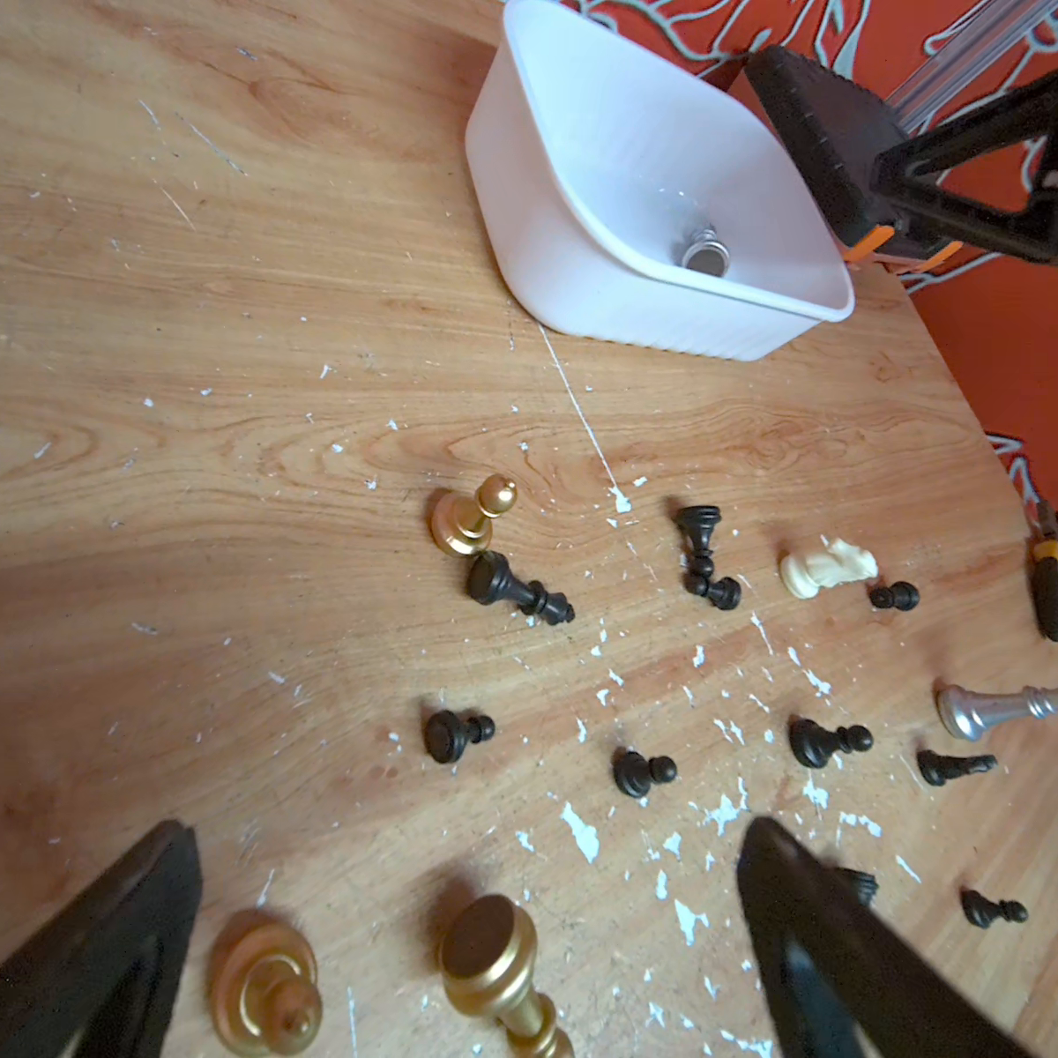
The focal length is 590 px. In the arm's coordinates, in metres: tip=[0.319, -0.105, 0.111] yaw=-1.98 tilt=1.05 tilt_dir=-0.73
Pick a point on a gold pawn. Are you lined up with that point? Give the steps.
Gold pawn: pixel (263, 984)
Where the gripper would land if lowered vertically: (305, 851)
Error right in the image ≈ -0.011 m
Error up in the image ≈ -0.025 m
Image right, in the arm's axes = (cos(yaw), sin(yaw)) = (cos(-1.98), sin(-1.98)) = (-0.398, -0.917)
Image up, in the arm's axes = (-sin(yaw), cos(yaw)) = (0.917, -0.398)
Move = error right × image right + error up × image up = -0.011 × (-0.398, -0.917) + (-0.025) × (0.917, -0.398) = (-0.019, 0.020) m
Goal = tip + move = (0.319, -0.105) + (-0.019, 0.020) = (0.300, -0.085) m
Length of the move = √((-0.019)² + 0.020²) = 0.028 m
Lined up (within 0.02 m)? 0.028 ≥ 0.02, so no
